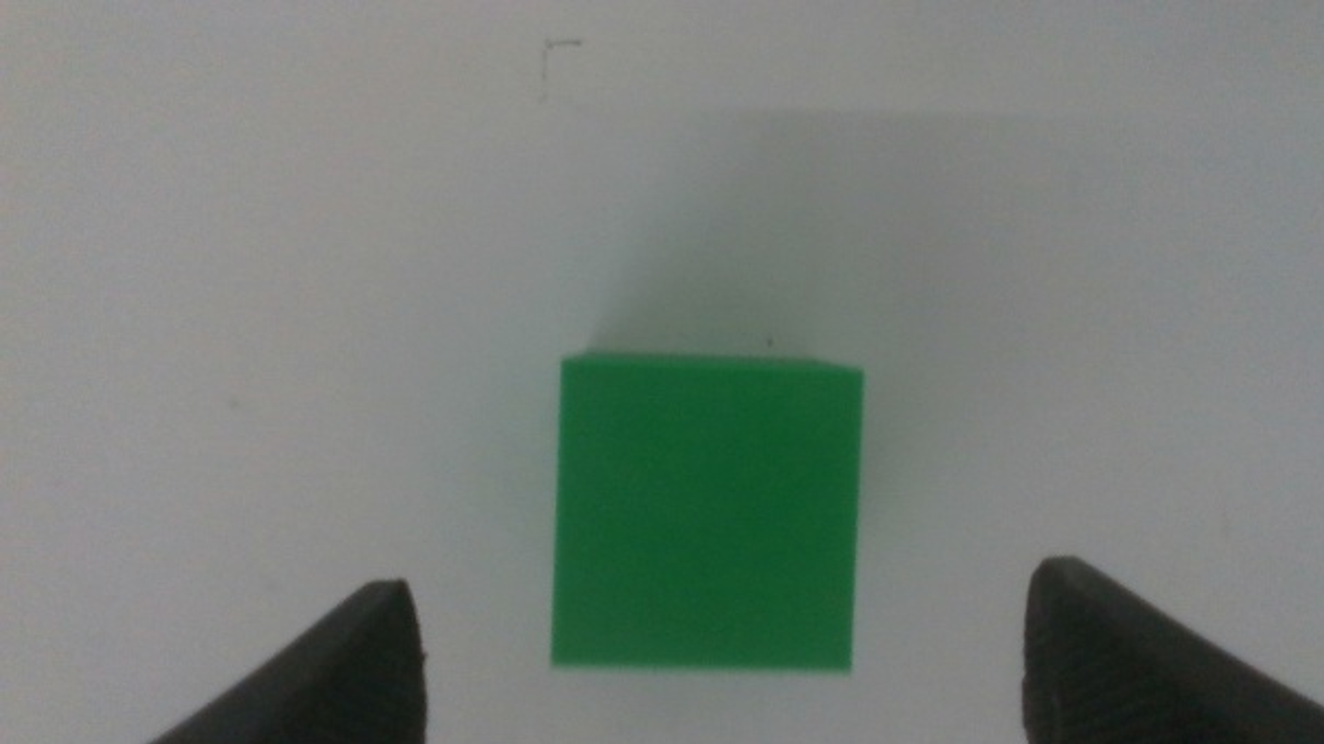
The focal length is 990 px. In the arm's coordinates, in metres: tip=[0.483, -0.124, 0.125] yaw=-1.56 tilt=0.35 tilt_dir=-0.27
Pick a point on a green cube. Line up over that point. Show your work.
Green cube: at (707, 440)
Spot straight below the gripper: (700, 577)
Error right in the picture ≈ 0.001 m
Error up in the picture ≈ 0.022 m
Picture right, in the arm's axes = (cos(yaw), sin(yaw)) = (cos(-1.56), sin(-1.56)) = (0.011, -1.000)
Picture up, in the arm's axes = (-sin(yaw), cos(yaw)) = (1.000, 0.011)
Move = error right × picture right + error up × picture up = 0.001 × (0.011, -1.000) + 0.022 × (1.000, 0.011) = (0.022, -0.001) m
New position = tip + move = (0.483, -0.124) + (0.022, -0.001) = (0.505, -0.125) m
Length of the move = √(0.022² + (-0.001)²) = 0.022 m
Already lined up (within 0.02 m)? 0.022 ≥ 0.02, so no
